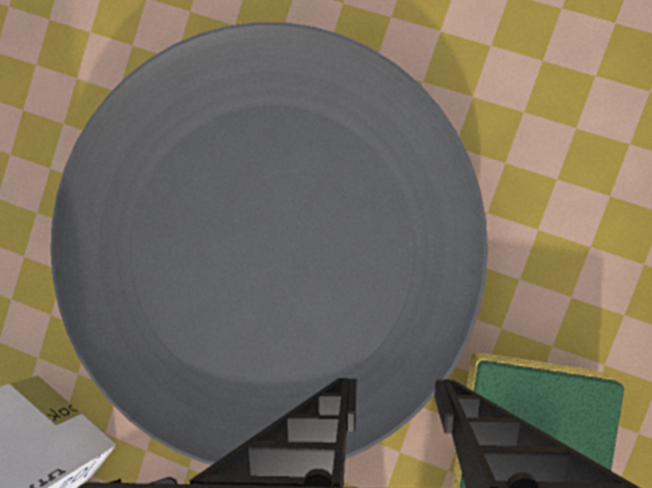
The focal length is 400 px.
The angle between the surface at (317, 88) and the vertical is 68°.
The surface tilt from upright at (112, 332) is 66°.
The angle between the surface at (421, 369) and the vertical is 62°.
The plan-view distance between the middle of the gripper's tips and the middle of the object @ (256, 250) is 3.2 inches.
